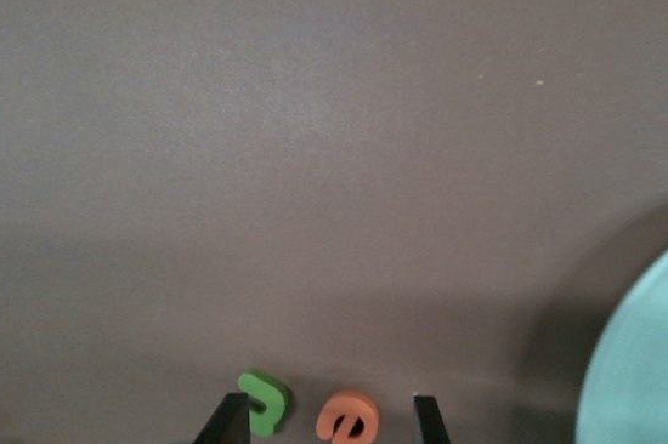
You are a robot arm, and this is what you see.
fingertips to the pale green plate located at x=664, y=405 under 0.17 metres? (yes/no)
Yes.
